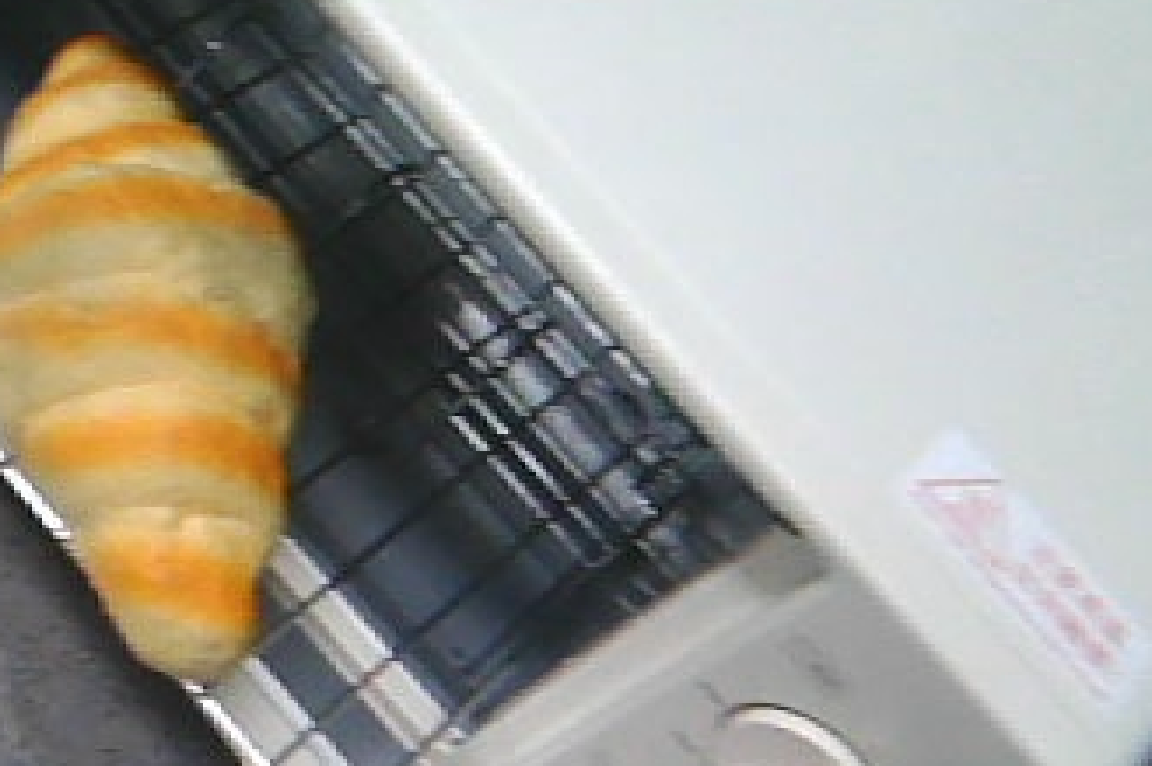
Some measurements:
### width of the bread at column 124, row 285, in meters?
~0.074m

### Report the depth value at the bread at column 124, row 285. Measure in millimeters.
~355mm

